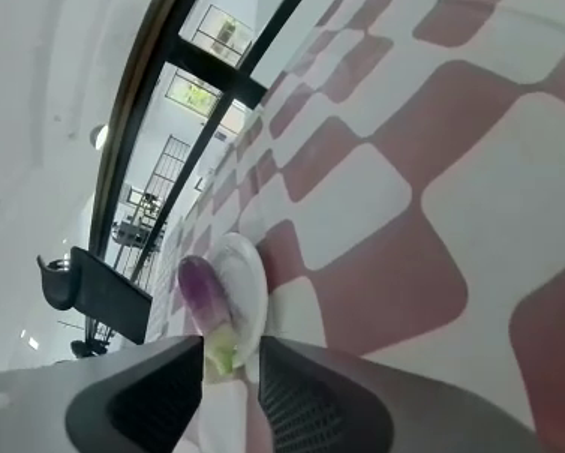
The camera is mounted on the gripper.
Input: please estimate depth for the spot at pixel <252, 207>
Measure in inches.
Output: Roughly 11.9 in.
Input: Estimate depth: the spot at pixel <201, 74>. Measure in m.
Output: Looks like 0.451 m.
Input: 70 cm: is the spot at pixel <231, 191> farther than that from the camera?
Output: No
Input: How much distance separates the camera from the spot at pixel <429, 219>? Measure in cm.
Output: Approximately 12.2 cm.
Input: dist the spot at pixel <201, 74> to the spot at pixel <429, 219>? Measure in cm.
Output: ~54.8 cm
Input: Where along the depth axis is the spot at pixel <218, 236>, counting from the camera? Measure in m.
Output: 0.368 m.
